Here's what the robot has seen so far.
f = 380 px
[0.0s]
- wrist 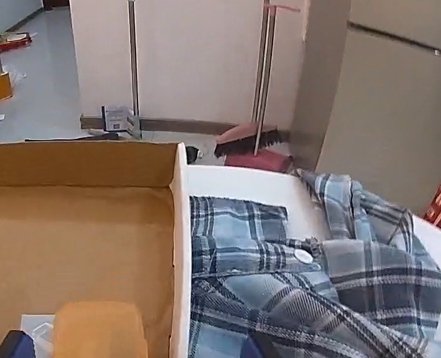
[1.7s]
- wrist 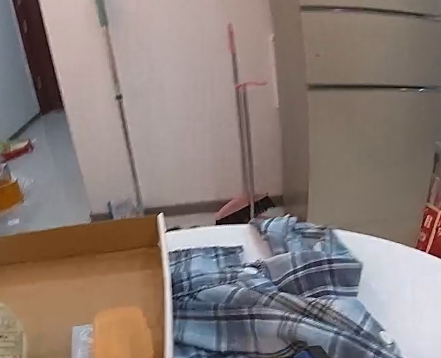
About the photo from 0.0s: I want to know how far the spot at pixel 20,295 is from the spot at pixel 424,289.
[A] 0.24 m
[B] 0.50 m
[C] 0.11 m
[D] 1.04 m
A
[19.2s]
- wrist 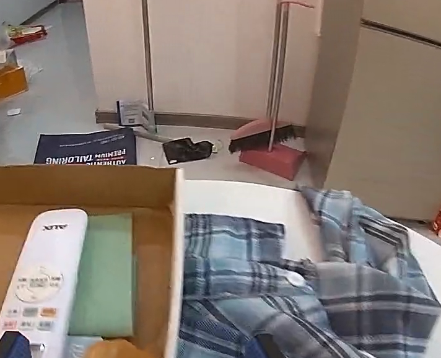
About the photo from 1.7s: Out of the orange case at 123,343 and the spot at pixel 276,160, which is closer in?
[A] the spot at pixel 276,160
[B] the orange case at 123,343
B
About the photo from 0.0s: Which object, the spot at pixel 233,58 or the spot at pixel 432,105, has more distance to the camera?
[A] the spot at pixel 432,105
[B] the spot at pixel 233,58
B
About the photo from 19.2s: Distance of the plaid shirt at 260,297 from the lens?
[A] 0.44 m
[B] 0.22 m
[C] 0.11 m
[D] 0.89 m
B
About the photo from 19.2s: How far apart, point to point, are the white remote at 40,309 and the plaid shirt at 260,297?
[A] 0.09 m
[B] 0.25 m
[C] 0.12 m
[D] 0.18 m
C
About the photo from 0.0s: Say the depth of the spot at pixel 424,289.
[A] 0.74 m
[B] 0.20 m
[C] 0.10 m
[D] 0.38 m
B
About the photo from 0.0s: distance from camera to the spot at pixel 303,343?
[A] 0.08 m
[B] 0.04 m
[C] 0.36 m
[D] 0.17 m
D
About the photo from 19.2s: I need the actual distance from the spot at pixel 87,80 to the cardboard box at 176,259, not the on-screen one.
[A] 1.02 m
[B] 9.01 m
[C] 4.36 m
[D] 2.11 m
D
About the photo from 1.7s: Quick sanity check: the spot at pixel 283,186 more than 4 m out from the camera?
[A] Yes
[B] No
B
